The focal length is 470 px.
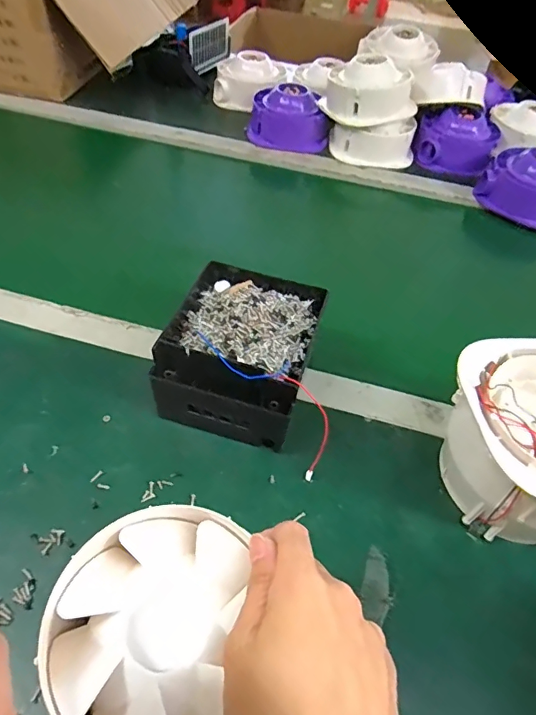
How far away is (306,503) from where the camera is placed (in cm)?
36.7

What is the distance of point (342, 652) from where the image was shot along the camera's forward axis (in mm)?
189

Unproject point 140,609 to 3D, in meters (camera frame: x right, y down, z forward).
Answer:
(-0.066, 0.131, 0.242)

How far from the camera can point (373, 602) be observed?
1.072ft

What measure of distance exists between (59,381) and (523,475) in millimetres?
384

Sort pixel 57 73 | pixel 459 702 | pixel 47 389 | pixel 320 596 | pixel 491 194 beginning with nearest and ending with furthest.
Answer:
1. pixel 320 596
2. pixel 459 702
3. pixel 47 389
4. pixel 491 194
5. pixel 57 73

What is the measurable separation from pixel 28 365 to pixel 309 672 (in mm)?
373

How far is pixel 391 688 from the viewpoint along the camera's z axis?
0.642ft

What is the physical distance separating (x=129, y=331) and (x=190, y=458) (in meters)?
0.160

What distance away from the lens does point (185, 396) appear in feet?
1.234

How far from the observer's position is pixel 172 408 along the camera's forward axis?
0.386 meters

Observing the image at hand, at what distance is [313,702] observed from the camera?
6.79 inches

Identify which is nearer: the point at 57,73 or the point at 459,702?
the point at 459,702

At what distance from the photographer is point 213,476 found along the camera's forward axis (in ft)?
1.251

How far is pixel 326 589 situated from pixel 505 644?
20.8 cm

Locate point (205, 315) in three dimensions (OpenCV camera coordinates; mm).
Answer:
(-55, -37, 410)

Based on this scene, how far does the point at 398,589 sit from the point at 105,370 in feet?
1.012

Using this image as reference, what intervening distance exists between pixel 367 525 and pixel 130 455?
19.7 cm

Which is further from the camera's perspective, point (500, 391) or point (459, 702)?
point (500, 391)

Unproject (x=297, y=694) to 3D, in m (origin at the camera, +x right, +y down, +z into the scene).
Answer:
(0.011, 0.126, 0.174)

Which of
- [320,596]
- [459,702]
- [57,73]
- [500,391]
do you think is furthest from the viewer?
[57,73]

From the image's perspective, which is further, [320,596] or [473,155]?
[473,155]

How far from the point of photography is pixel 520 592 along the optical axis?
0.346m
